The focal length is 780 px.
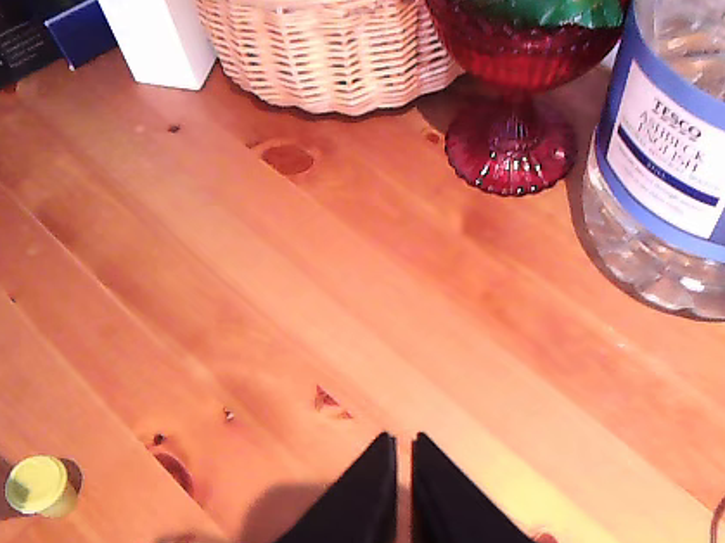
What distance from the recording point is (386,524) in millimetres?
109

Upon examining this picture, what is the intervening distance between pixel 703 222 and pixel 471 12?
0.164 metres

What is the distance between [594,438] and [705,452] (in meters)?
0.060

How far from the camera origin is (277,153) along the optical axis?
56.9 centimetres

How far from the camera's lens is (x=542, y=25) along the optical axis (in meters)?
0.410

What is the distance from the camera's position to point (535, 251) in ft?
1.668

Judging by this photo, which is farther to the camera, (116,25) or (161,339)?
(116,25)

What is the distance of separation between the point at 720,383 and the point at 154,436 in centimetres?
32.7

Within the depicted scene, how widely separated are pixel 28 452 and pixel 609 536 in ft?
1.064

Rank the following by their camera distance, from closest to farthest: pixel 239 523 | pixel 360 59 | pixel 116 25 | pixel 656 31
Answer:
pixel 656 31
pixel 239 523
pixel 360 59
pixel 116 25

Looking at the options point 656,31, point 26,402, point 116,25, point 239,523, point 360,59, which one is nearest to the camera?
point 656,31

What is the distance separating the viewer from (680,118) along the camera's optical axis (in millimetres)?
359

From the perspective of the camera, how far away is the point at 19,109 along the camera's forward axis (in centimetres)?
60.9

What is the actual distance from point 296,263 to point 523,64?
0.189 metres

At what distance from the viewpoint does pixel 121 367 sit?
0.480 meters

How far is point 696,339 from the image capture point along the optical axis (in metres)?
0.466

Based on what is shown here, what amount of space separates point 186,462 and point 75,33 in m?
0.352

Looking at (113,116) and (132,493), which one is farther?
(113,116)

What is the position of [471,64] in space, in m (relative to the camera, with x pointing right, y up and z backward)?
(0.062, 0.118, -0.450)

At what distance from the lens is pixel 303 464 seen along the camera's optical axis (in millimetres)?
439

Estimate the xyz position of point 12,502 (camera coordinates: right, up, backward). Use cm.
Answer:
(-17.8, -11.8, -40.7)

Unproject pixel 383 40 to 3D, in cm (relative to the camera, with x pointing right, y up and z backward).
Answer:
(1.3, 14.8, -50.6)

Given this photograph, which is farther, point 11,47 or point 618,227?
point 11,47
